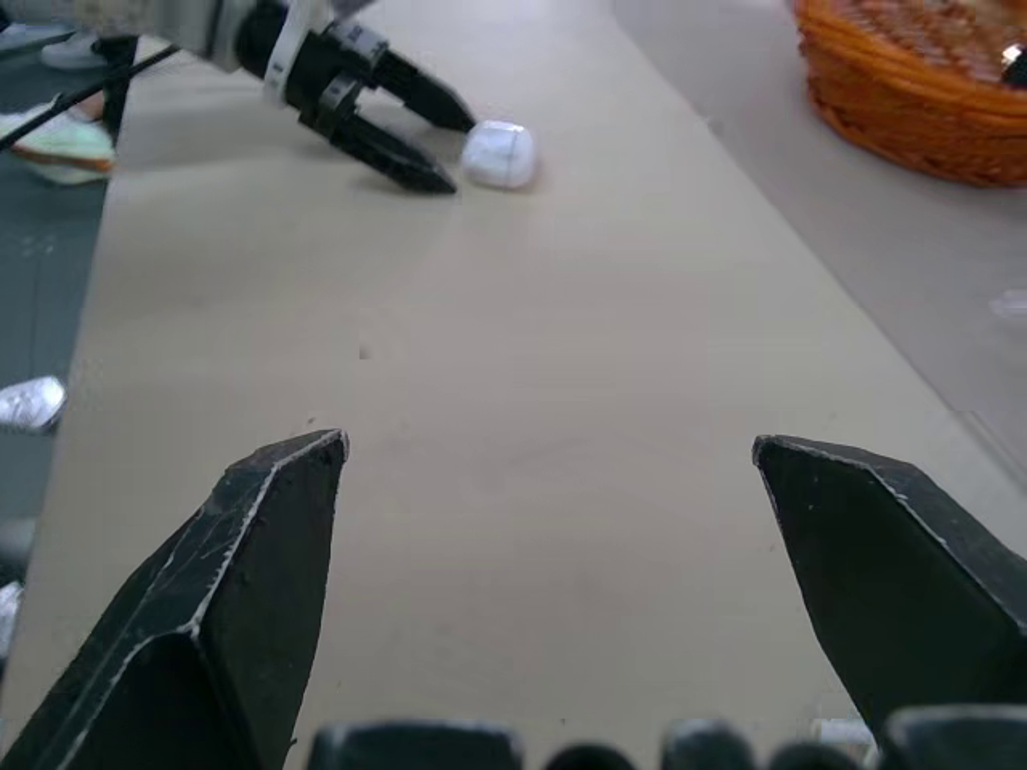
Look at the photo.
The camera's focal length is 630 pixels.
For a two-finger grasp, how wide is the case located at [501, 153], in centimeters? For the case located at [501, 153], the width is 4.4 cm.
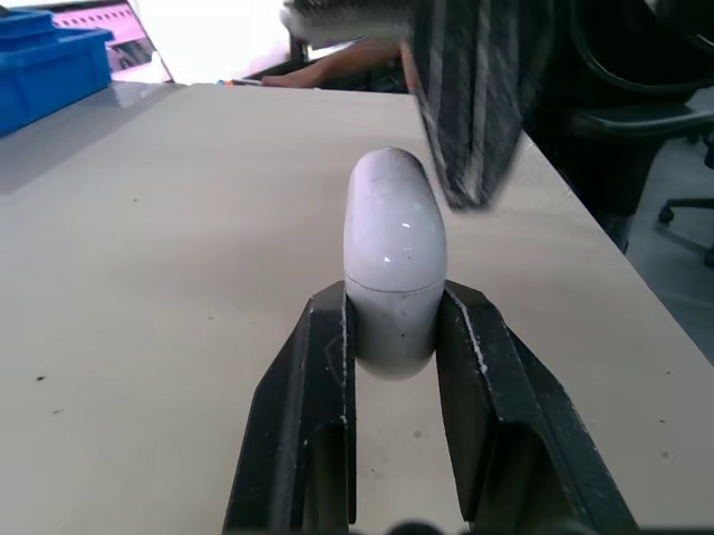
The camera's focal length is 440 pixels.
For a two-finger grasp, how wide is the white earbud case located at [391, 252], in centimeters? For the white earbud case located at [391, 252], the width is 1.9 cm.
